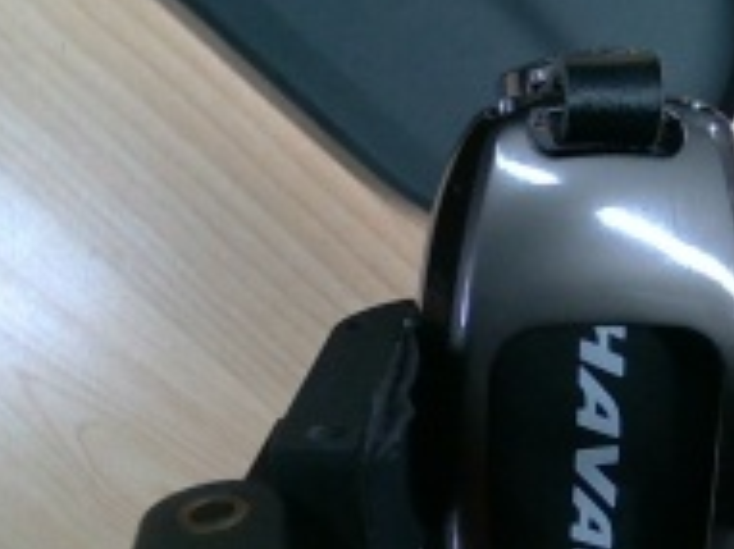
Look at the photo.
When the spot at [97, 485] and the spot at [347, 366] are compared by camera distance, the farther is the spot at [97, 485].
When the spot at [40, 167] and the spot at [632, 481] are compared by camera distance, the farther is the spot at [40, 167].
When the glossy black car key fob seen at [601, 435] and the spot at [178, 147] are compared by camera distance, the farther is the spot at [178, 147].
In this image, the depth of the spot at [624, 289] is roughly 8.1 centimeters.
